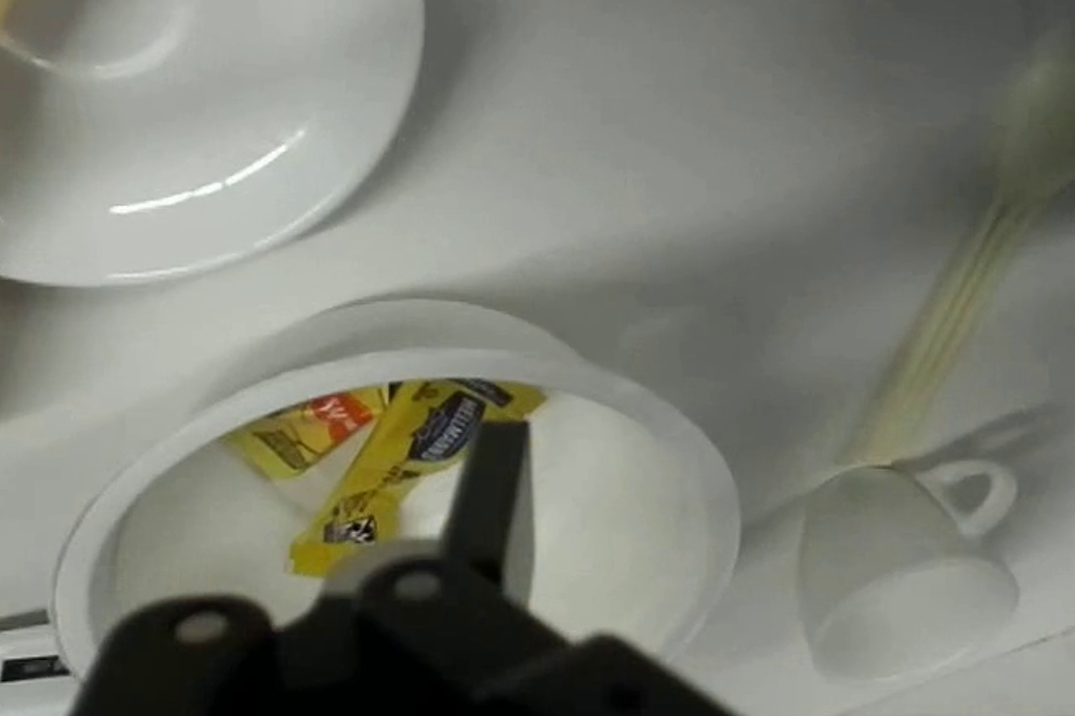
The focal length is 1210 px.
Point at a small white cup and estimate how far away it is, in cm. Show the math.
Position in the image: (909, 595)
Edges: (798, 571), (1006, 568)
Apparent span = √((1006 - 798)² + (571 - 568)²) = 208 px
Physical span ≈ 6.0 cm
Distance from the camera = focal length × physical span / apparent span = 1210 × 6.0 / 208 = 34.9 cm
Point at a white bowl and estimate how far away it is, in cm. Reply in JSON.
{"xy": [185, 532], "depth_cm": 30.8}
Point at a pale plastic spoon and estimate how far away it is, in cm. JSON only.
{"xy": [1069, 101], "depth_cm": 29.8}
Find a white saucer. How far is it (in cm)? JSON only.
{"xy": [200, 71], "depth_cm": 23.2}
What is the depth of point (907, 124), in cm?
29.2
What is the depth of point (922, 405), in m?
0.36
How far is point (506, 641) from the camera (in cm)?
10.6
